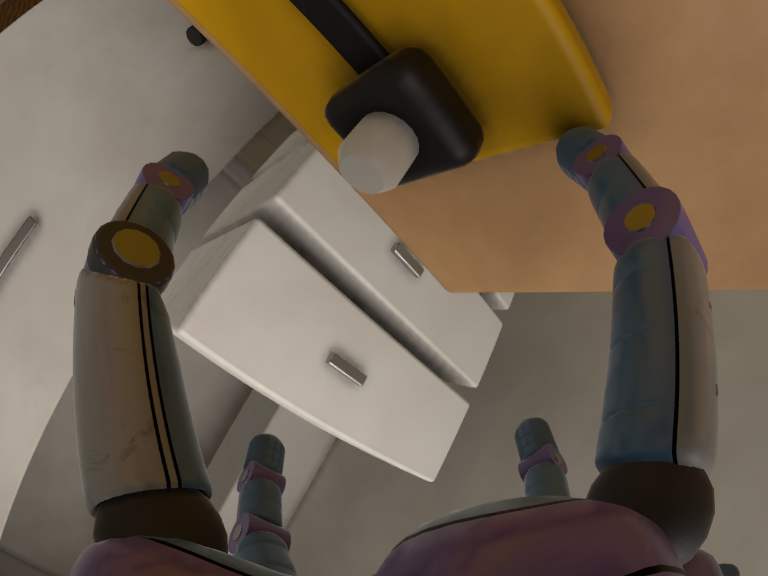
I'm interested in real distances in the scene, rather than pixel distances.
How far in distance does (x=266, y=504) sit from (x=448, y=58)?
0.209 meters

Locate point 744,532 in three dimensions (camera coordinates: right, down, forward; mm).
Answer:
(913, 619, 523)

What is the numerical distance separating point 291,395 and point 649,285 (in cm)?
60.9

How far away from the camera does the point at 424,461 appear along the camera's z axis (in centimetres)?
80.7

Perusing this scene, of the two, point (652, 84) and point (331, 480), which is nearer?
point (652, 84)

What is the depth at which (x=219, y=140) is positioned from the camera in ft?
3.644

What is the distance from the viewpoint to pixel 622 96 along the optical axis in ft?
0.417

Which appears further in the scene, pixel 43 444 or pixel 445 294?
pixel 43 444

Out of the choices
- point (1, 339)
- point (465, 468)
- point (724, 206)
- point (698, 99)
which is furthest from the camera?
point (465, 468)

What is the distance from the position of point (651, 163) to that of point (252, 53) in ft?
0.689

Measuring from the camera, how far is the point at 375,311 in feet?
2.638

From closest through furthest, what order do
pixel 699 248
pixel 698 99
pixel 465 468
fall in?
pixel 699 248 → pixel 698 99 → pixel 465 468

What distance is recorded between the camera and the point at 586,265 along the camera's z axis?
0.741 ft

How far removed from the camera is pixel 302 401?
2.034ft

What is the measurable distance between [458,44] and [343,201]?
1.858ft

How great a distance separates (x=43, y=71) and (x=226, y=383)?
178.5 cm

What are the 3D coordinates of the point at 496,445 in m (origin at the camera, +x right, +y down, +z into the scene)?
(0.394, 0.552, 1.238)

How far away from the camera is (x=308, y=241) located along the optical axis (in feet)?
2.202

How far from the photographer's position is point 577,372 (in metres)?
1.205

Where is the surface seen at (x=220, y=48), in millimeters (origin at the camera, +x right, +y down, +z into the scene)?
(-109, -160, 207)

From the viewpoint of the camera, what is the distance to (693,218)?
15.1 cm

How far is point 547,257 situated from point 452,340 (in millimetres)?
644

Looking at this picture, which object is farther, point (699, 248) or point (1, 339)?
point (1, 339)
